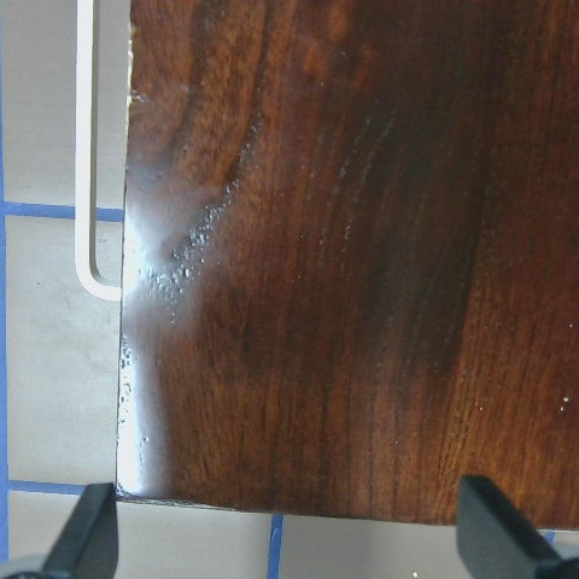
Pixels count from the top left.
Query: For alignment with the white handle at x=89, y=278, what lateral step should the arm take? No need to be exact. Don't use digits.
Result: left: nine centimetres
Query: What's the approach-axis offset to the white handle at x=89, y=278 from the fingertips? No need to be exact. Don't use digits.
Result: thirteen centimetres
